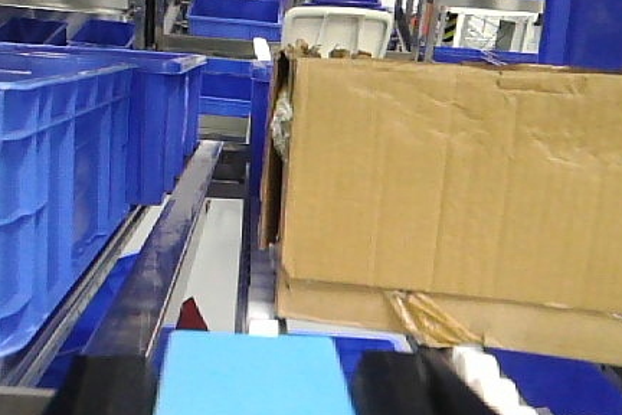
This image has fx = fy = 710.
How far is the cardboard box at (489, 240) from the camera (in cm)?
48.9
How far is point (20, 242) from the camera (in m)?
0.430
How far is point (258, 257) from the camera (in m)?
0.665
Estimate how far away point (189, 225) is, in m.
0.687
